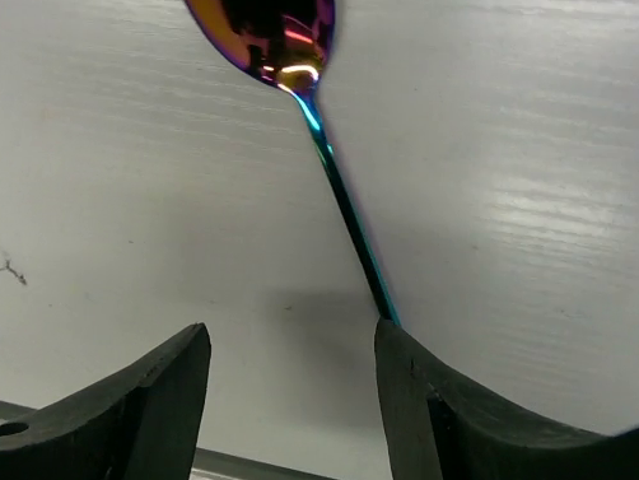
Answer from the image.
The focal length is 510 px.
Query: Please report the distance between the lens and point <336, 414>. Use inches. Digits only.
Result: 7.8
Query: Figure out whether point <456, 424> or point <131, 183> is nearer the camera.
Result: point <456, 424>
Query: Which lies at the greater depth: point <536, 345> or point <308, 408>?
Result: point <308, 408>
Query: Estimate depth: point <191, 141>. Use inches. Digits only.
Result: 6.6
